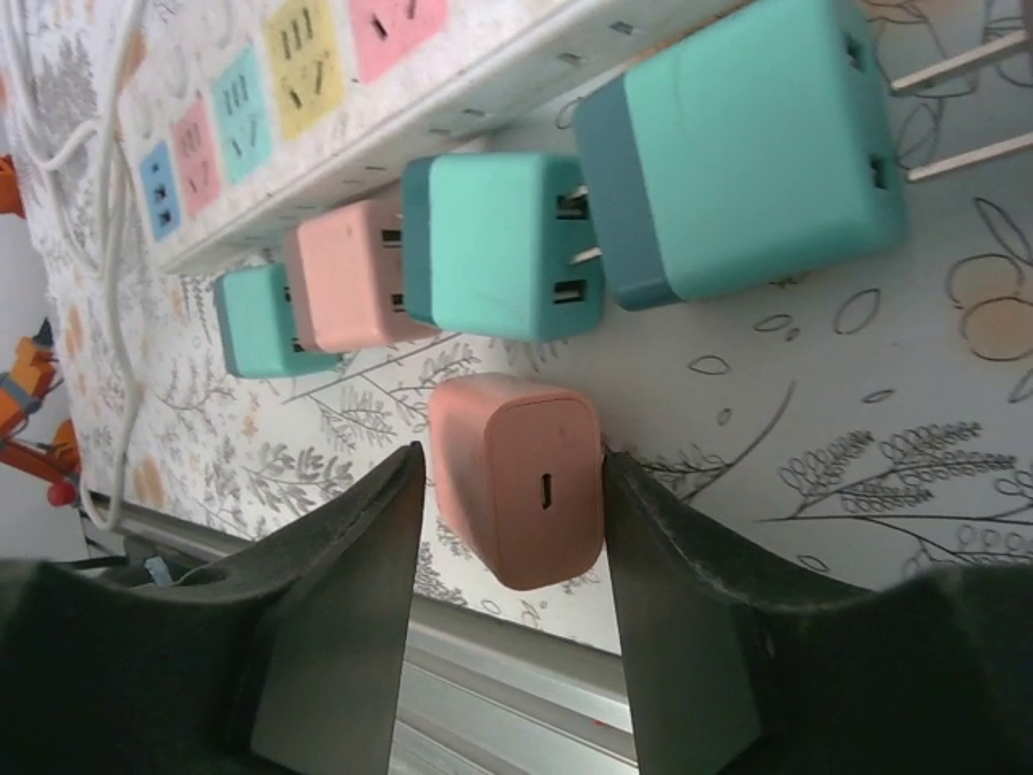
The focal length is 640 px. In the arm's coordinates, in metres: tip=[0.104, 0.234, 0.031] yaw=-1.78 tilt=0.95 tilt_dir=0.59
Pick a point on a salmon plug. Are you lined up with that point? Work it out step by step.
Salmon plug: pixel (525, 486)
Spot straight below the gripper: (512, 466)
Gap right in the image: about 0.016 m
Gap up in the image: about 0.003 m
Image right, in the arm's axes = (cos(yaw), sin(yaw)) = (cos(-1.78), sin(-1.78)) = (-0.208, -0.978)
Image up, in the arm's axes = (-sin(yaw), cos(yaw)) = (0.978, -0.208)
Move = gap right * image right + gap up * image up = 0.016 * (-0.208, -0.978) + 0.003 * (0.978, -0.208) = (0.000, -0.016) m
Goal = tip + move = (0.104, 0.234) + (0.000, -0.016) = (0.104, 0.218) m
Length of the move = sqrt(0.000^2 + (-0.016)^2) = 0.016 m
Lined up (within 0.02 m)? 0.016 < 0.02, so yes
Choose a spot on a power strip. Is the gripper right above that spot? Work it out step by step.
Power strip: pixel (486, 67)
Spot straight below the gripper: (512, 466)
Gap right in the image: about -0.003 m
Gap up in the image: about 0.085 m
Image right, in the arm's axes = (cos(yaw), sin(yaw)) = (cos(-1.78), sin(-1.78)) = (-0.208, -0.978)
Image up, in the arm's axes = (-sin(yaw), cos(yaw)) = (0.978, -0.208)
Move = gap right * image right + gap up * image up = -0.003 * (-0.208, -0.978) + 0.085 * (0.978, -0.208) = (0.084, -0.015) m
Goal = tip + move = (0.104, 0.234) + (0.084, -0.015) = (0.188, 0.219) m
Length of the move = sqrt(0.084^2 + (-0.015)^2) = 0.085 m
Lined up (within 0.02 m)? 0.085 >= 0.02, so no
